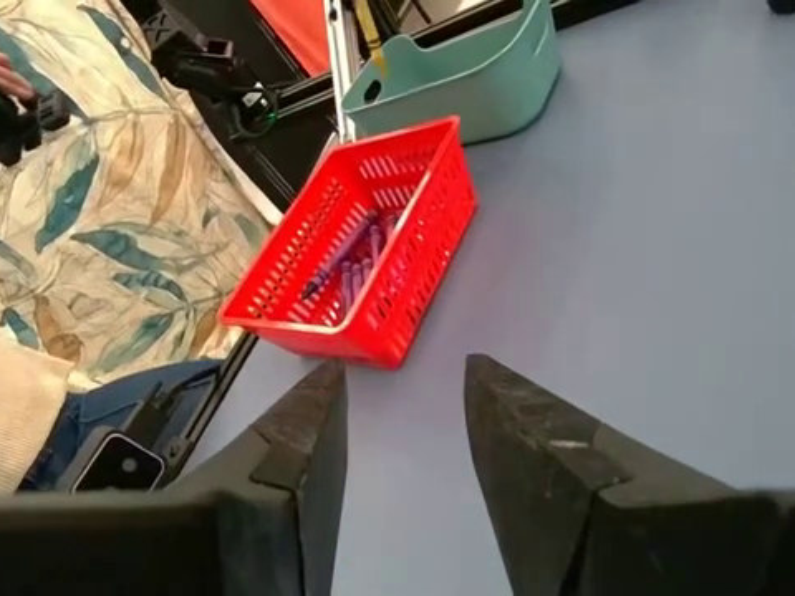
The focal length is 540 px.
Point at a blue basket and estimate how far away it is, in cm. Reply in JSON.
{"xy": [481, 76], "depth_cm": 32.8}
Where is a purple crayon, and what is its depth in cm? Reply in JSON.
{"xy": [351, 239], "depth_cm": 37.6}
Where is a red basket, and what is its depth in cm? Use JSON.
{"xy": [393, 174], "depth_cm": 35.9}
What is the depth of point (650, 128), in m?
0.293
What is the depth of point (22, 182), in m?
1.639
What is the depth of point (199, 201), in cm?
194.0
